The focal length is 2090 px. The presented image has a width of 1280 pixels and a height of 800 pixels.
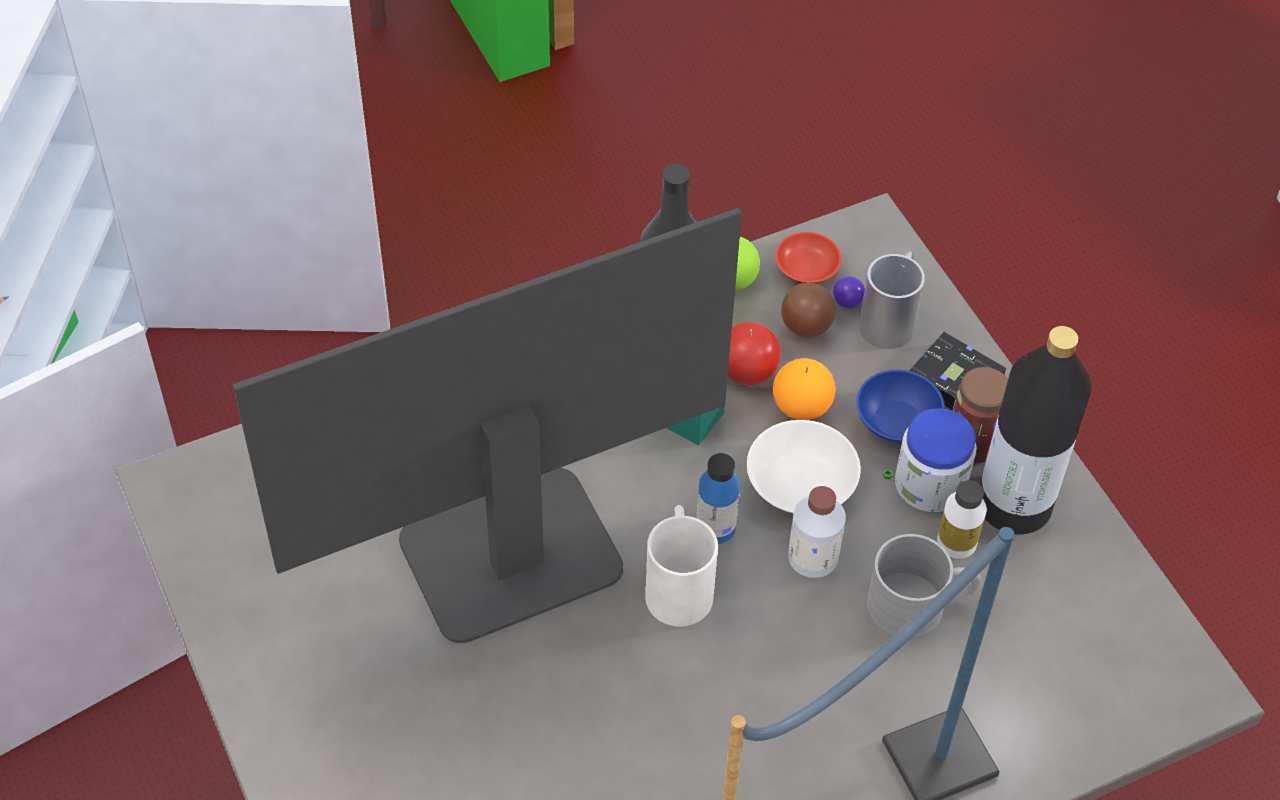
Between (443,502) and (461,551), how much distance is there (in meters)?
0.155

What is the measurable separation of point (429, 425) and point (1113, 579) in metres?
0.812

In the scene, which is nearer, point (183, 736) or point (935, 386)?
point (935, 386)

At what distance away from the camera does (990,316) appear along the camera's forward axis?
11.091 ft

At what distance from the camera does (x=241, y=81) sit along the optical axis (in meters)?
2.884

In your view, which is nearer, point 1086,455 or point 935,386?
point 935,386

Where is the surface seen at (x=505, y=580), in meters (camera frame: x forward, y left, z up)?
(2.333, 0.150, -0.202)

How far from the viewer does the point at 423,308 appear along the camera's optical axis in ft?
11.050

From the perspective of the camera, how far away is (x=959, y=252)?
3460 mm

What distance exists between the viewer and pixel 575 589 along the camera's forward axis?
2.328 m

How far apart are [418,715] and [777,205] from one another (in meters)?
1.510

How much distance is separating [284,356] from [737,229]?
1401mm

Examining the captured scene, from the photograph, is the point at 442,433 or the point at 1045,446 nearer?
the point at 442,433

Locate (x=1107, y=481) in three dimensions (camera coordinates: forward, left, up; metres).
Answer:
(3.193, -0.715, -0.125)

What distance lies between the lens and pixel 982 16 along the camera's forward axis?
3794 mm

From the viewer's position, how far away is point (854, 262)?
8.629 ft

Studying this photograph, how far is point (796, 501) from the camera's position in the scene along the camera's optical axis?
7.907 ft
